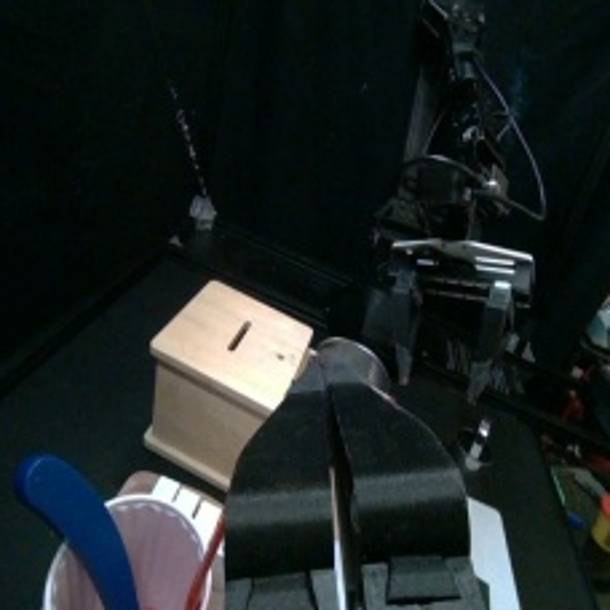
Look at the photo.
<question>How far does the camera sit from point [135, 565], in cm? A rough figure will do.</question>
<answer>The camera is 32 centimeters from point [135, 565].</answer>
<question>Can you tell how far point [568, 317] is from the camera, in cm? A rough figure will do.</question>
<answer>Roughly 98 centimeters.</answer>
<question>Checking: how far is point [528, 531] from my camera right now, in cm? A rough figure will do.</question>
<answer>56 centimeters, roughly.</answer>
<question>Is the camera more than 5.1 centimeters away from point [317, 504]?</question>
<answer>Yes.</answer>
